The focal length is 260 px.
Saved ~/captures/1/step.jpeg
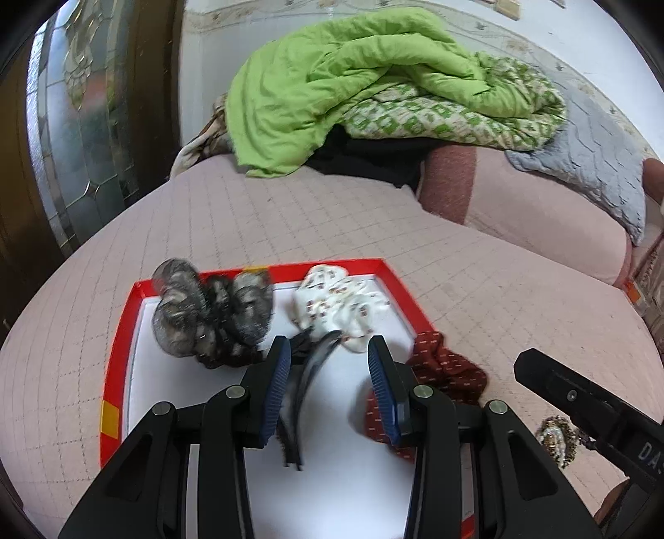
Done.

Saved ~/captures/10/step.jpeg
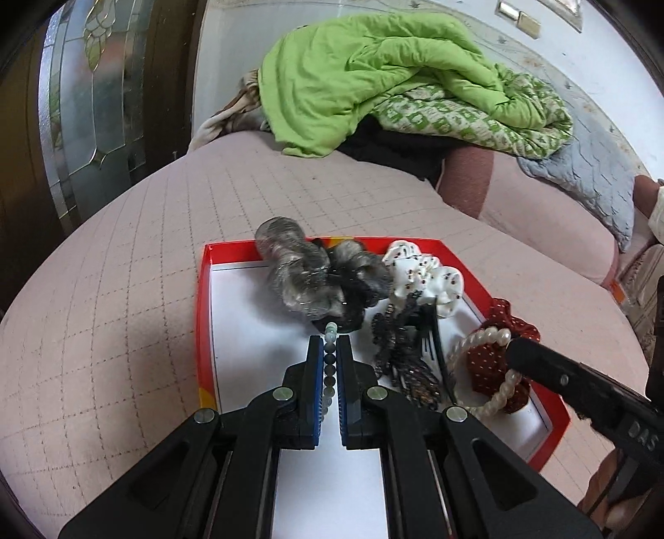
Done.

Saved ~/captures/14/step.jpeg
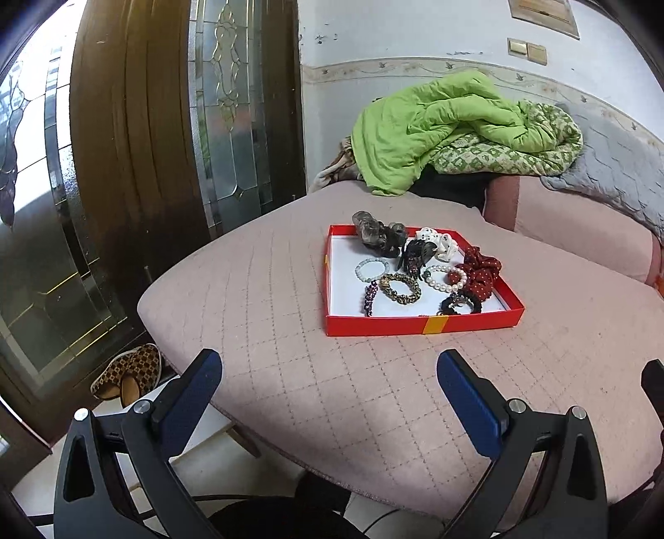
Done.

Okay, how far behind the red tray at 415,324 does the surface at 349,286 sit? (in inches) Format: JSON {"estimate_in": 3.3}
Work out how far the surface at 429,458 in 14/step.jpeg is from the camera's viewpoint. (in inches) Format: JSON {"estimate_in": 6.3}
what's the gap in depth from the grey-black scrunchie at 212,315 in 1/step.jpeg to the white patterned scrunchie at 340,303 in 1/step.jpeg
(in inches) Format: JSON {"estimate_in": 1.5}
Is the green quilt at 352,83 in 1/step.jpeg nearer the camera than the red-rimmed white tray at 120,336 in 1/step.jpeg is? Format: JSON {"estimate": false}
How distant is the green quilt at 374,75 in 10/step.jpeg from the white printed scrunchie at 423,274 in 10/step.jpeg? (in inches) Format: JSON {"estimate_in": 17.9}
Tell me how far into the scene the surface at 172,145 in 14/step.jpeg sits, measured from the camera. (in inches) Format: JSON {"estimate_in": 24.5}
